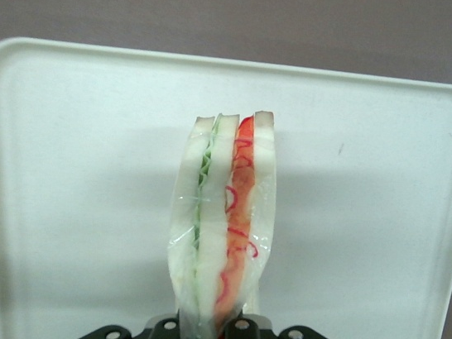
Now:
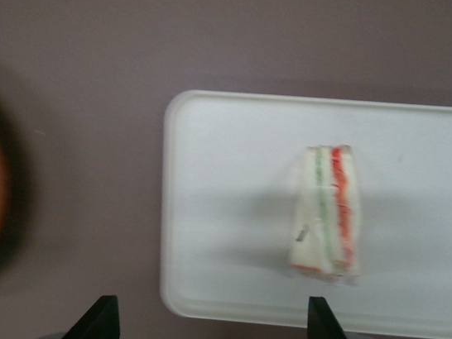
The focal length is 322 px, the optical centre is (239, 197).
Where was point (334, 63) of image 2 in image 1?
[247, 5]
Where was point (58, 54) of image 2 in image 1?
out of view
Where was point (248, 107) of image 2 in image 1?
[117, 68]
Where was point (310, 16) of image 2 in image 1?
out of view
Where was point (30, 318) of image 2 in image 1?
out of view
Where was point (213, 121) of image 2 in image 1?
[60, 89]
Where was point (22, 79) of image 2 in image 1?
out of view
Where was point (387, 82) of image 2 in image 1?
[321, 39]
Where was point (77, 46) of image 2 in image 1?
out of view
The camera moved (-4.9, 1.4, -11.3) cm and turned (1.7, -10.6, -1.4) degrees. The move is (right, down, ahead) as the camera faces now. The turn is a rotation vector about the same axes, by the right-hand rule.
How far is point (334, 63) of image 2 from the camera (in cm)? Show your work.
Same point in image 1: (247, 5)
Lens distortion: small
Corrected for the turn = (247, 5) rotated by (-1.7, 10.6, 1.4) degrees = (312, 14)
Parallax in y = 14 − 63 = -49 px
Pixels from centre = 14 − 197 = -183 px
Depth = (focal length × move down − pixels from centre × move ahead) ÷ parallax = (322 × 1.4 − (-183) × (-11.3)) ÷ (-49) = (450.8 − 2067.9) ÷ (-49) = -1617.1 ÷ (-49) = 33.0 cm
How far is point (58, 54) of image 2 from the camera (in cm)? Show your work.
Same point in image 1: out of view, so can't triangulate
Estimated depth ≈ 35.1 cm
